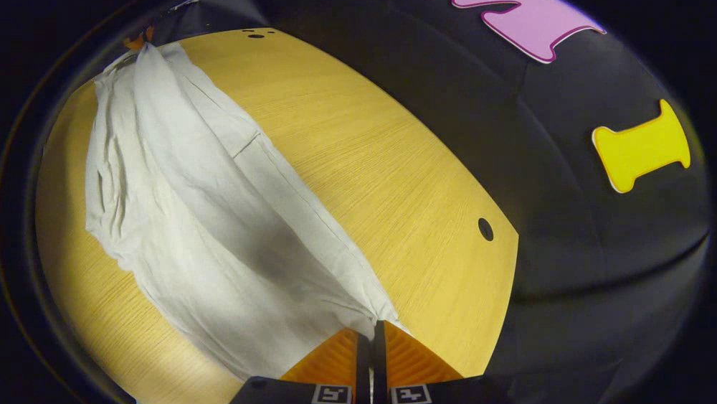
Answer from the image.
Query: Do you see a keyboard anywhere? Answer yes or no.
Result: no
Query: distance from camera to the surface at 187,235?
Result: 6.1 inches
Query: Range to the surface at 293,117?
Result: 12.8 inches
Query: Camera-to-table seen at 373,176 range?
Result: 13.1 inches
